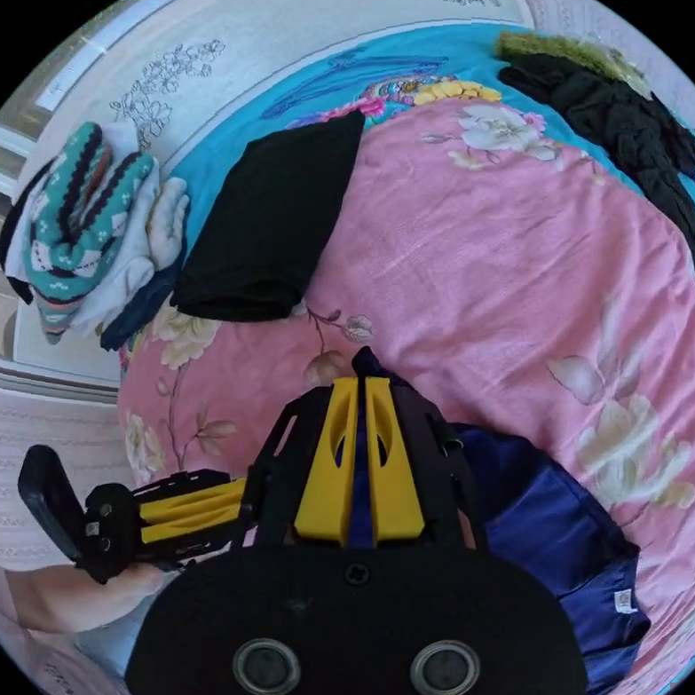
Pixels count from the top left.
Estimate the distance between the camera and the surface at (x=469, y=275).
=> 18.1 centimeters
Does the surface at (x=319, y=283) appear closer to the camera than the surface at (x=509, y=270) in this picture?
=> no
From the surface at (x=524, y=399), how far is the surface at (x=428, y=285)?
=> 11.4 centimeters
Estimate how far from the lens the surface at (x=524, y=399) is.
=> 14.4 centimeters
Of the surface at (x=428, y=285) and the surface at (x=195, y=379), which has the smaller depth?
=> the surface at (x=428, y=285)
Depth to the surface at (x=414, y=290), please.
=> 19.5 centimeters
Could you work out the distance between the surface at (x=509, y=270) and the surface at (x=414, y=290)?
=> 8.1 centimeters
